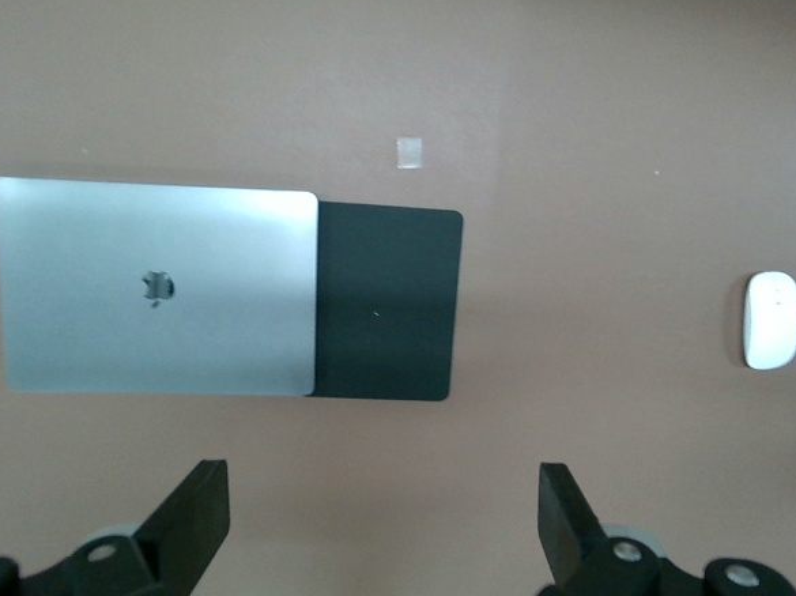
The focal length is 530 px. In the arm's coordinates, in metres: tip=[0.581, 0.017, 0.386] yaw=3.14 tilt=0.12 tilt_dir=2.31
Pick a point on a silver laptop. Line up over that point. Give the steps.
Silver laptop: pixel (139, 289)
Where the gripper would land: (377, 270)
Offset right in the picture ~ -0.236 m
Offset up in the picture ~ -0.007 m
Picture right, in the arm's axes = (cos(yaw), sin(yaw)) = (cos(3.14), sin(3.14)) = (-1.000, 0.002)
Picture up, in the arm's axes = (-sin(yaw), cos(yaw)) = (-0.002, -1.000)
Move = offset right * picture right + offset up * picture up = -0.236 * (-1.000, 0.002) + (-0.007) * (-0.002, -1.000) = (0.236, 0.007) m
New position = tip + move = (0.581, 0.017) + (0.236, 0.007) = (0.817, 0.024) m
Distance to move = sqrt(0.236**2 + 0.007**2) = 0.236 m
Lined up before moving (within 0.02 m)? 0.236 >= 0.02, so no
